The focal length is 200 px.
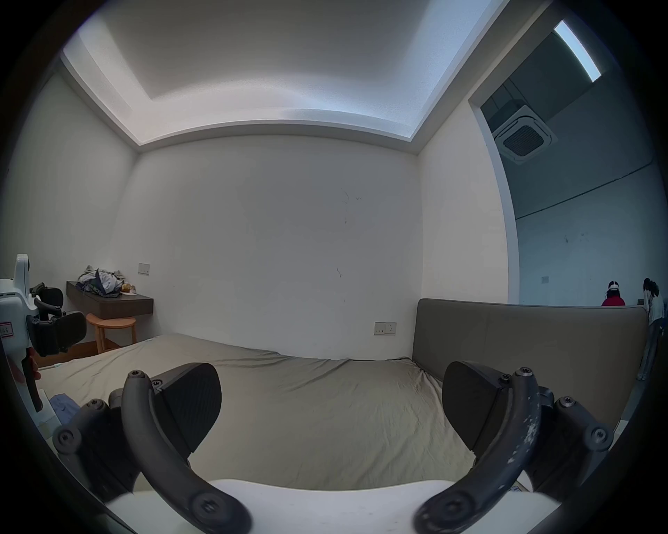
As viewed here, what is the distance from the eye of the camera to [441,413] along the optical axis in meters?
0.637

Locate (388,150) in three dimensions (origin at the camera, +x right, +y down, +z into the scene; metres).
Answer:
(0.507, -1.107, 1.609)

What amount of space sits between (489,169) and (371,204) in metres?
0.933

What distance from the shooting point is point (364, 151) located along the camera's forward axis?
1.580 meters

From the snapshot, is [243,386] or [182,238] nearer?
[243,386]

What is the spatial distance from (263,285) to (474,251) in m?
1.395

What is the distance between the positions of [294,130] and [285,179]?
503 mm

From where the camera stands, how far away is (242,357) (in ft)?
3.715

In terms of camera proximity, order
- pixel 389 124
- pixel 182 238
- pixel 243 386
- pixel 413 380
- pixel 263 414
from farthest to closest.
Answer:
pixel 389 124
pixel 182 238
pixel 413 380
pixel 243 386
pixel 263 414

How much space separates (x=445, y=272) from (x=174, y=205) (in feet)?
7.485

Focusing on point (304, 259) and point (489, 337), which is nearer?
point (489, 337)

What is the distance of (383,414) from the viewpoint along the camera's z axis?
0.675 meters

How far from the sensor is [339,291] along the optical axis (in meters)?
1.429

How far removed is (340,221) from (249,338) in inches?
44.27

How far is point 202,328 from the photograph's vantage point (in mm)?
1286

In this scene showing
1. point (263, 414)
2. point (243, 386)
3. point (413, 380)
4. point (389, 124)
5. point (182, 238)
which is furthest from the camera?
point (389, 124)

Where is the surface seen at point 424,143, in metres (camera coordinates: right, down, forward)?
(0.821, -1.137, 1.448)

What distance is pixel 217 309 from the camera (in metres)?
1.316

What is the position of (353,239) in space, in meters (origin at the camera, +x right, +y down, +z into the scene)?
(0.147, -0.212, 1.480)

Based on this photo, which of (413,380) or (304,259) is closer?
(413,380)

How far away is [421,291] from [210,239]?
5.716ft

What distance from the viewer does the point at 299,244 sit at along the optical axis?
1.433 metres

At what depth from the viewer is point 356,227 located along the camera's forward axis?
1493 millimetres
